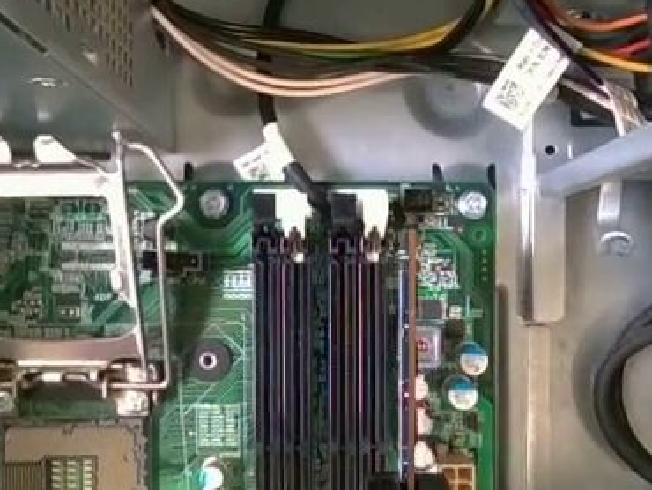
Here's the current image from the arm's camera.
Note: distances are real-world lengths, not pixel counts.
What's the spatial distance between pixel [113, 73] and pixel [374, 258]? about 80 mm
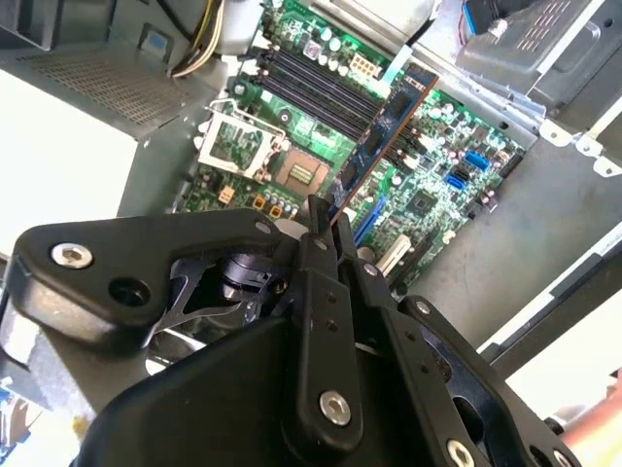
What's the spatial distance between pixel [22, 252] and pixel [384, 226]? about 329 mm
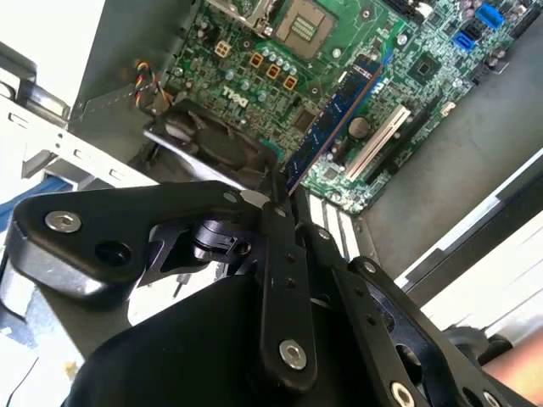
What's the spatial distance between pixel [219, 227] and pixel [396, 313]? about 60 mm
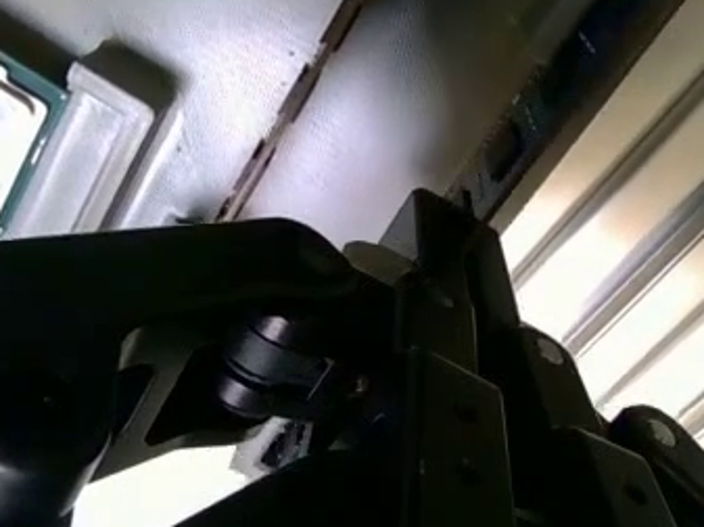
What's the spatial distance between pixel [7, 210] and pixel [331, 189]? about 66 mm
